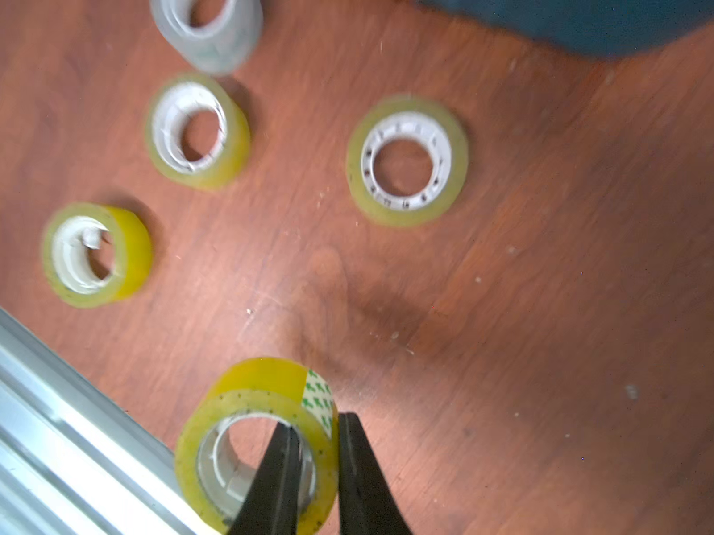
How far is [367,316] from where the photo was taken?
0.144 m

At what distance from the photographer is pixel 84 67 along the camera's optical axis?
143 millimetres

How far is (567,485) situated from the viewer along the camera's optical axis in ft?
0.479

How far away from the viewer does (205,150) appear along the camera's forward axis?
0.468ft

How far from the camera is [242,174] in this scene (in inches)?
5.62

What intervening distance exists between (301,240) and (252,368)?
0.071 m

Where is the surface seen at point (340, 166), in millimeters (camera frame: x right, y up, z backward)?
(-9, 44, -141)

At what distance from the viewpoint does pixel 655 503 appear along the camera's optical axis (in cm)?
14.5

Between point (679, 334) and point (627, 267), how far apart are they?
0.033 m

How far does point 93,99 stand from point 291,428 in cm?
18.5

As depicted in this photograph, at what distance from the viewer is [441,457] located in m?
0.147

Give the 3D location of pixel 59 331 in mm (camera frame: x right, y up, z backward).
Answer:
(-168, -34, -151)

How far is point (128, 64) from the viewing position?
0.466ft

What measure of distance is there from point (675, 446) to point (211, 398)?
188mm

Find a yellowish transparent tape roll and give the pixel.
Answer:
[258,445]
